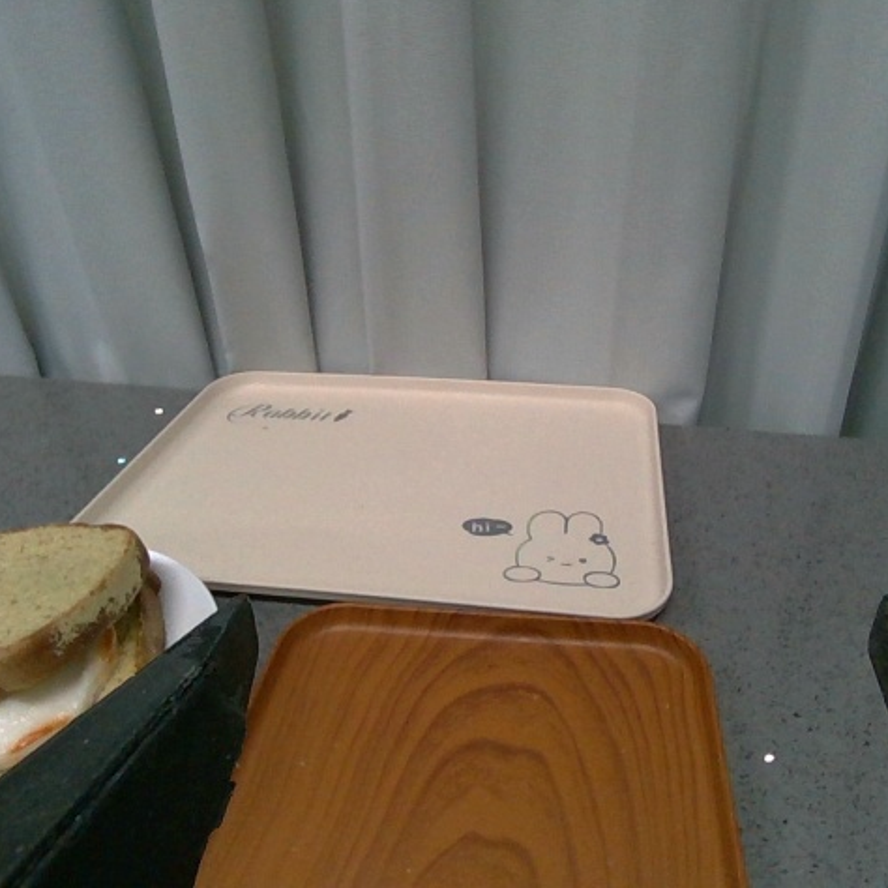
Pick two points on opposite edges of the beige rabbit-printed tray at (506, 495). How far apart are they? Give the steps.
True span ≈ 37.7 cm
Edges: (122, 471), (664, 506)
Span in pixels = √((664 - 122)² + (506 - 471)²) = 543 px
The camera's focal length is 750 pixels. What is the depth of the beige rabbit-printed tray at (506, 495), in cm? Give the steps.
Distance from the camera = focal length · true span / span in pixels = 750 · 37.7 / 543 = 52.1 cm
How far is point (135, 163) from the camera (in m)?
0.556
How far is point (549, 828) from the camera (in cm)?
30.8
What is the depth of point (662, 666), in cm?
38.0
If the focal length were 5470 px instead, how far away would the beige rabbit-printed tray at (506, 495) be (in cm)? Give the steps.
Distance from the camera = focal length · true span / span in pixels = 5470 · 37.7 / 543 = 379.8 cm
